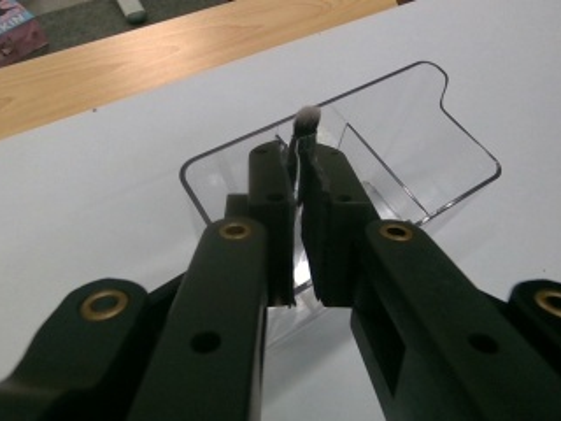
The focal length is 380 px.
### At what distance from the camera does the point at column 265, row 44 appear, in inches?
approx. 14 in

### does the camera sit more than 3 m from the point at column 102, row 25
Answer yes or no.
no

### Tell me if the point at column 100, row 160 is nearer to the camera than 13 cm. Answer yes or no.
no

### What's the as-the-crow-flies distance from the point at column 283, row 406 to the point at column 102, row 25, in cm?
approx. 141 cm

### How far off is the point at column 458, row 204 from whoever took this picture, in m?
approx. 0.16 m

